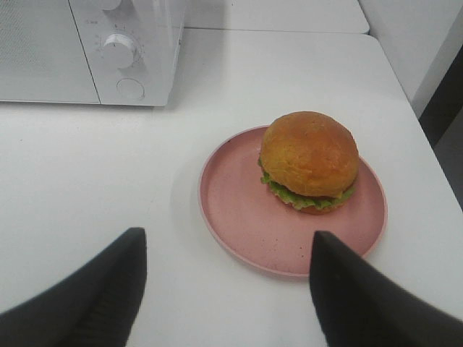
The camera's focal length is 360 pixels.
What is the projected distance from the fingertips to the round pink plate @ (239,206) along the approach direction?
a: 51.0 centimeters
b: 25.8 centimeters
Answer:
b
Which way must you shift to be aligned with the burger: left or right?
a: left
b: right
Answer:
b
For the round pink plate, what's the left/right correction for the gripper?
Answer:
1.4 centimeters to the right
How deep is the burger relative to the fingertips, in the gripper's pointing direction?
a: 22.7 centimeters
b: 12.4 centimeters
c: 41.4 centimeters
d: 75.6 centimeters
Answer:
a
